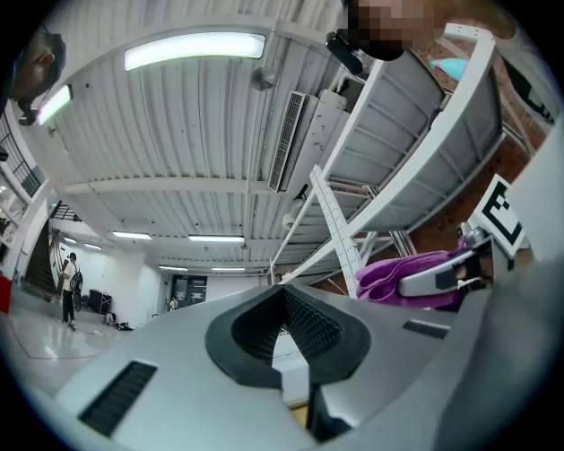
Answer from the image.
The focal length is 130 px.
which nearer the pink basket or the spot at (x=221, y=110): Not in frame.
